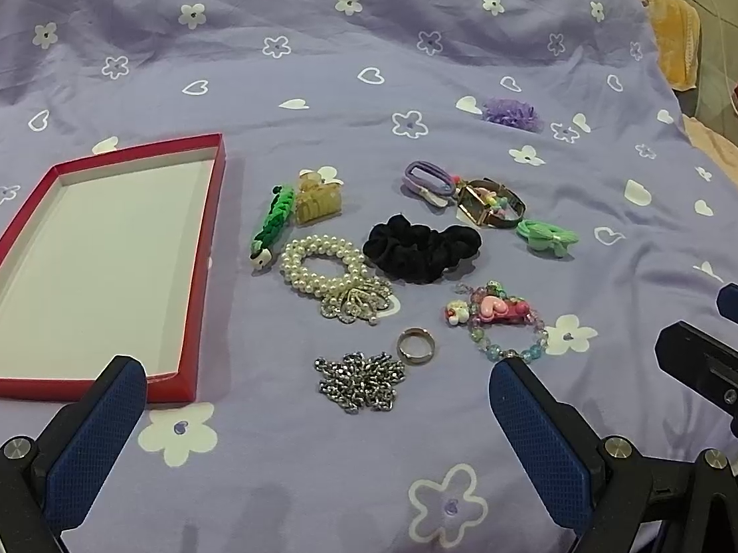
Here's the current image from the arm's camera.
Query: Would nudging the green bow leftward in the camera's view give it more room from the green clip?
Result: no
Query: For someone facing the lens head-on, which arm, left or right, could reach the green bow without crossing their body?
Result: left
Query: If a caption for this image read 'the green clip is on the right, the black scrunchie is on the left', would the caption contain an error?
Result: yes
